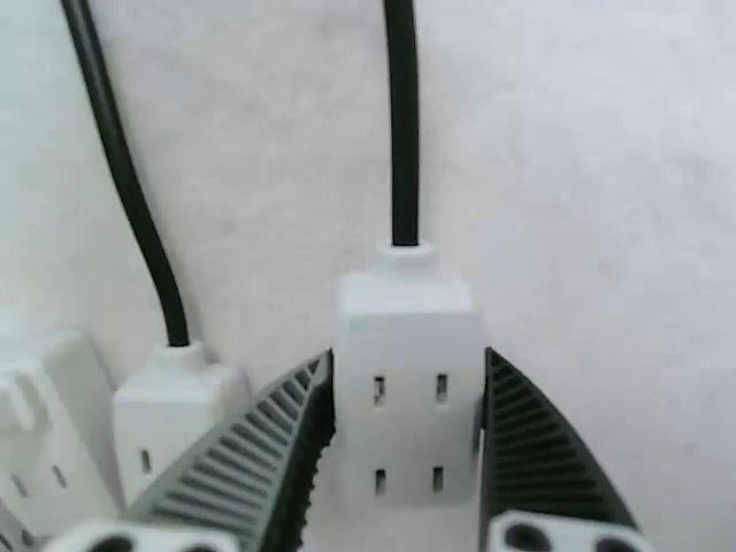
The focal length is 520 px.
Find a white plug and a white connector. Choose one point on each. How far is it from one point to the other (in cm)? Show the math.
White plug: pixel (58, 454), depth ≈ 13.2 cm
White connector: pixel (409, 344), depth ≈ 10.8 cm
Difference across the image ≈ 9.2 cm
Depth difference = 13.2 − 10.8 = 2.4 cm
Straight-line distance = √(difference across the image² + depth difference²) = √(9.2² + 2.4²) = 9.5 cm
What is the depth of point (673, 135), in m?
0.117
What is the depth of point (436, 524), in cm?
15.8
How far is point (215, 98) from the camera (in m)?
0.121
